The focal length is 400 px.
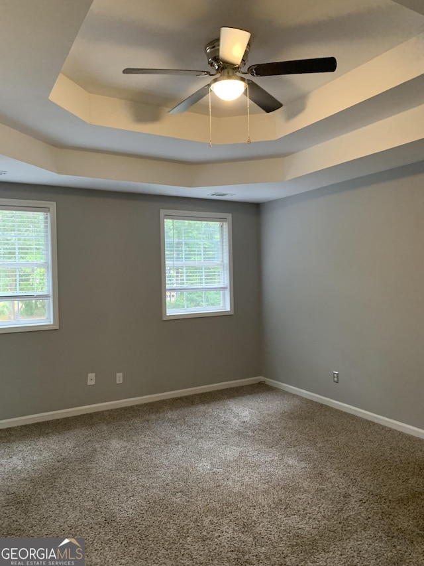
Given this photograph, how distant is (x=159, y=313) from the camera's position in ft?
15.7

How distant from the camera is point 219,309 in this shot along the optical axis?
208 inches

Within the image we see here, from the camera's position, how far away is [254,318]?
5457 millimetres

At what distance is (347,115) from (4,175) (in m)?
3.04

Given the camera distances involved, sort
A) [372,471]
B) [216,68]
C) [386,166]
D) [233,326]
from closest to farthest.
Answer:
[216,68], [372,471], [386,166], [233,326]

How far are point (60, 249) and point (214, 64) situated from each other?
2.64 m

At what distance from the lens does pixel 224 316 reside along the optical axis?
5.20 meters

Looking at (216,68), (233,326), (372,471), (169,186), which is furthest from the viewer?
(233,326)

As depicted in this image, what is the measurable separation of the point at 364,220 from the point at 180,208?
6.98 feet

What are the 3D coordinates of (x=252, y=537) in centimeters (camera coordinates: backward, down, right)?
(-220, 139, 22)

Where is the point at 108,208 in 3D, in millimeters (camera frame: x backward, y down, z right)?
(-4477, -832, -1153)

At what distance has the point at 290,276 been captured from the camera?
195 inches

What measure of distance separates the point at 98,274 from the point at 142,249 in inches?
22.8

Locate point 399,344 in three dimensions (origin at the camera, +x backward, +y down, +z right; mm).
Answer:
(-3662, 560, 1708)

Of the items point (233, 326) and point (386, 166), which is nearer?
point (386, 166)

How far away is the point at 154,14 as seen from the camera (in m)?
2.11

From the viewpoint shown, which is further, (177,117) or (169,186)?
(169,186)

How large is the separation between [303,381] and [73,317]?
2723 millimetres

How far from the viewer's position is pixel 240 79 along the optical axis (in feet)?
7.43

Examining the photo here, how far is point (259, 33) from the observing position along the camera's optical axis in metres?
2.32

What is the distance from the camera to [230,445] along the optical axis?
341 cm

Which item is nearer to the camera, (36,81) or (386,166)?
(36,81)

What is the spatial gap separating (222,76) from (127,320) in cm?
298
